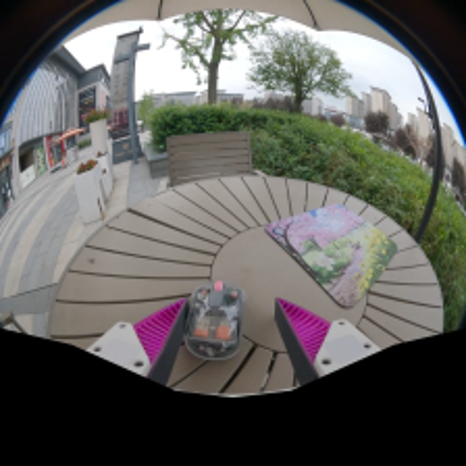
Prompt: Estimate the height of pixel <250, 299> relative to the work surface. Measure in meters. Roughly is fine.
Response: It's 0.00 m up.

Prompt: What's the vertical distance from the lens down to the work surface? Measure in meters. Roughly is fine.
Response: The camera is at 0.20 m.

